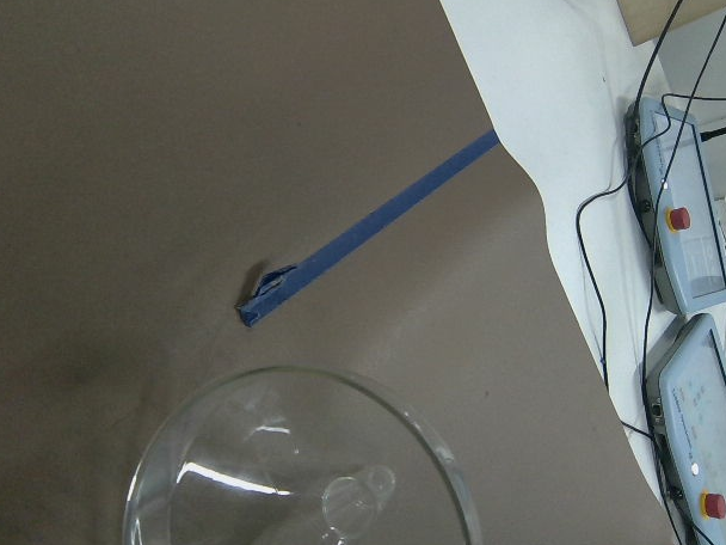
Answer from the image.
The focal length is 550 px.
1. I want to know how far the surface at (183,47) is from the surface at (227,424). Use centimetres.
15.3 centimetres
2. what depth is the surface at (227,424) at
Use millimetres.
213 millimetres
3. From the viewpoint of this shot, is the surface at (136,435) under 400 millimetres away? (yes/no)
yes
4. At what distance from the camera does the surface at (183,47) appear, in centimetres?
22.8 centimetres
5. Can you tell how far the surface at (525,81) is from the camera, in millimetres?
606 millimetres
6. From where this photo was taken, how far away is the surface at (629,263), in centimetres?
70.4 centimetres
